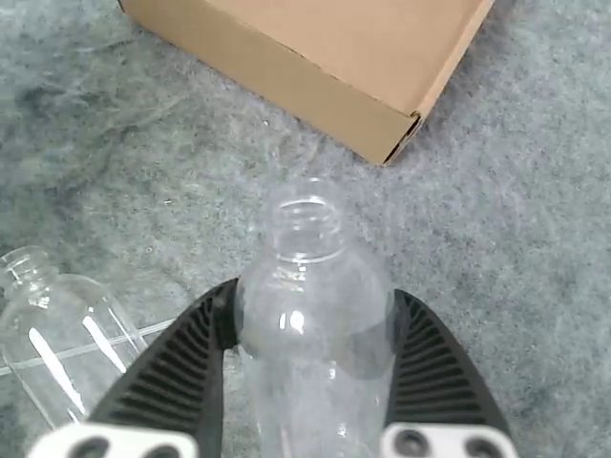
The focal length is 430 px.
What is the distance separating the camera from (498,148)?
0.785 ft

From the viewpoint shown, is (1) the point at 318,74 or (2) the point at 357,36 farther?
(2) the point at 357,36

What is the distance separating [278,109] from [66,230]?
0.117 m

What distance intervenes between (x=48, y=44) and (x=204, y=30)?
96mm

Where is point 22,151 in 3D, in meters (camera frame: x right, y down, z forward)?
(-0.138, -0.037, 0.204)

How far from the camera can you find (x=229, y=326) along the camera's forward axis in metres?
0.122

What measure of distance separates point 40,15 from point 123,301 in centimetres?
15.8

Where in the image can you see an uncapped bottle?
[310, 249]

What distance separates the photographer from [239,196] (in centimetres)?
21.3

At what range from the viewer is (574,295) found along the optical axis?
22.5 centimetres

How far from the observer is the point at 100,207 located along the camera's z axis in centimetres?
20.3

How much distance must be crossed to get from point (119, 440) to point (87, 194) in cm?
15.8

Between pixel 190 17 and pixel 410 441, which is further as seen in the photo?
pixel 190 17

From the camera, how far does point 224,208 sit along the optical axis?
0.210 meters

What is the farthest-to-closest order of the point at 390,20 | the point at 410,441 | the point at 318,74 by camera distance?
the point at 390,20
the point at 318,74
the point at 410,441

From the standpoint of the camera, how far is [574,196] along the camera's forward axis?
0.240 meters

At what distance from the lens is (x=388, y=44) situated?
0.239 metres

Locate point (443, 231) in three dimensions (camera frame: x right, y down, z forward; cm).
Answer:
(6.7, 0.1, 22.3)
